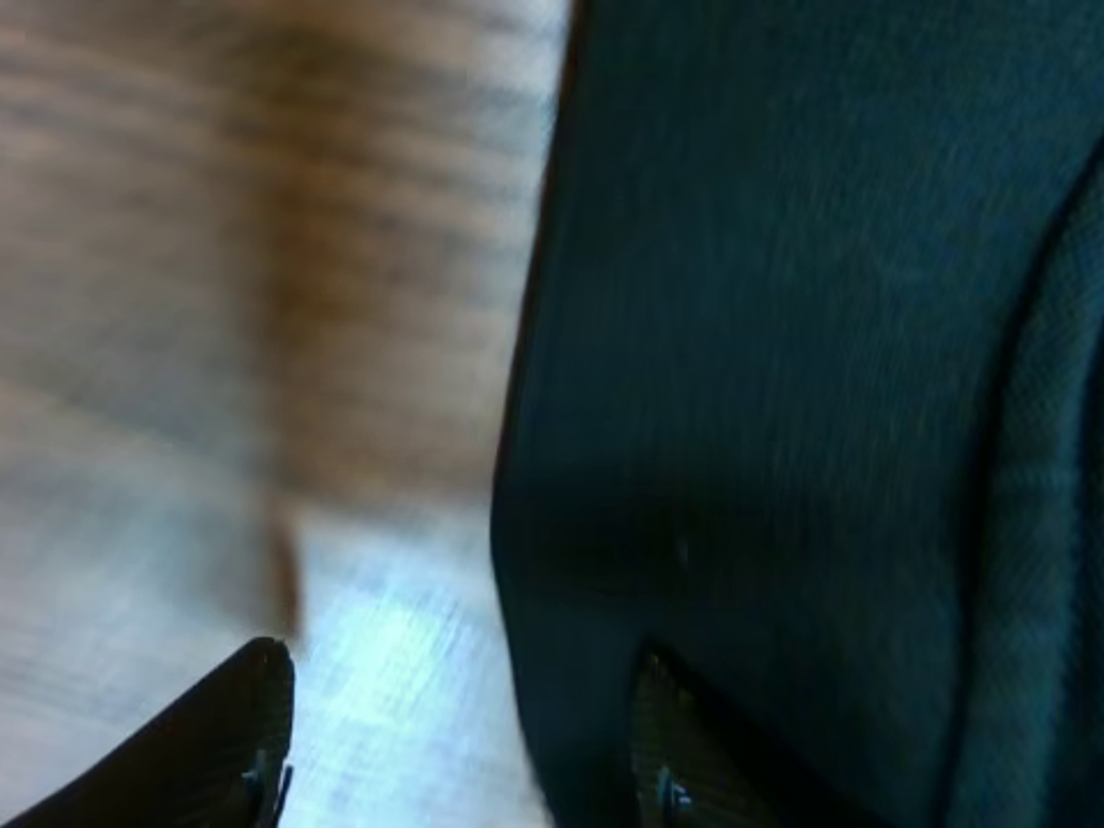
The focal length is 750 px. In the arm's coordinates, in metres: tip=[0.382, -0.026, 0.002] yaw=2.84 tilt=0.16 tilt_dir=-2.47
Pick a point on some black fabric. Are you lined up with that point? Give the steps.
Black fabric: at (813, 346)
Going straight down, the gripper lands at: (456, 631)
Offset right in the image ≈ 0.047 m
Offset up in the image ≈ 0.040 m
Image right, in the arm's axes = (cos(yaw), sin(yaw)) = (cos(2.84), sin(2.84)) = (-0.955, 0.297)
Image up, in the arm's axes = (-sin(yaw), cos(yaw)) = (-0.297, -0.955)
Move = offset right * image right + offset up * image up = 0.047 * (-0.955, 0.297) + 0.040 * (-0.297, -0.955) = (-0.057, -0.024) m
Target = tip + move = (0.382, -0.026) + (-0.057, -0.024) = (0.325, -0.050) m
Distance to move = sqrt((-0.057)^2 + (-0.024)^2) = 0.062 m
Lined up (within 0.02 m)? 0.062 >= 0.02, so no
